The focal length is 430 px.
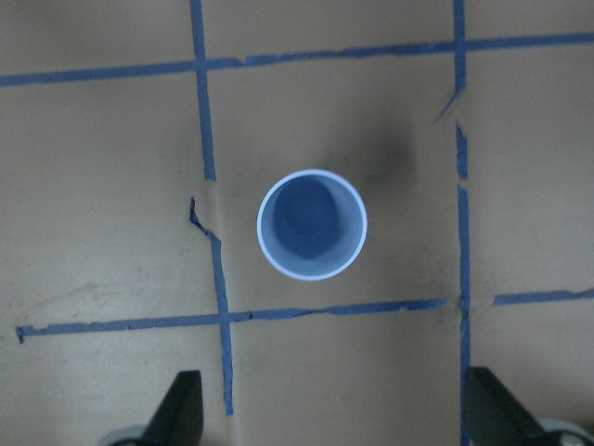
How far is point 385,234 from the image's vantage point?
411 millimetres

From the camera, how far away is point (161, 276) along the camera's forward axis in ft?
1.361

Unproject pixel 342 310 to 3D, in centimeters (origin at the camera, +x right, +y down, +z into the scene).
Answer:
(3.9, 8.9, 42.0)

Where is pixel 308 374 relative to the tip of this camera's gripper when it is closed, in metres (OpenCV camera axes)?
(-0.005, 0.094, 0.269)

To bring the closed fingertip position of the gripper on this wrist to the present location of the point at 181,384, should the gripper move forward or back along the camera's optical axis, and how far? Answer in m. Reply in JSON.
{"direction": "back", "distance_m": 0.027}

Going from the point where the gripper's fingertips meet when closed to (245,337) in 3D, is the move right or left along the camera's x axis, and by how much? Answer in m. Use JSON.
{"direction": "left", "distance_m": 0.067}

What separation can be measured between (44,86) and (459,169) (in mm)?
392

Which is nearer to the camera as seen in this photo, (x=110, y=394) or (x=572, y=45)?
(x=572, y=45)

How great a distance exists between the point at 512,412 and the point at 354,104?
1.052 ft

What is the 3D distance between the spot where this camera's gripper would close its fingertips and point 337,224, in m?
0.247

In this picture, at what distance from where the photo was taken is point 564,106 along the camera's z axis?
395 mm

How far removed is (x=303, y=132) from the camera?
1.305ft

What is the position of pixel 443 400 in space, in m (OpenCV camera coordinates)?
(0.142, 0.182, 0.432)

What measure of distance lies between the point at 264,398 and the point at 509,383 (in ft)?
0.806

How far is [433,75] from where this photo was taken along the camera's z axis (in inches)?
15.39

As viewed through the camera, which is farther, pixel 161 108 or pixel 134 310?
pixel 134 310

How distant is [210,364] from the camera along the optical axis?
42.7 centimetres

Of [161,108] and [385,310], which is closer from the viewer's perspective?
[161,108]

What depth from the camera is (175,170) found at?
40.2cm

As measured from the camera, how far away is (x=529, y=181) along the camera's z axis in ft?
1.325

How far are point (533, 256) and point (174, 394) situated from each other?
0.388 m

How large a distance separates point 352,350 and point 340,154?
19.3 cm

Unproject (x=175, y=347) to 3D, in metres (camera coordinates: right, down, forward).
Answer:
(-0.125, 0.125, 0.424)

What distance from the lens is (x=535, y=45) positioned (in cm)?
38.8

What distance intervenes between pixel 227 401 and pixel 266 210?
0.744 feet
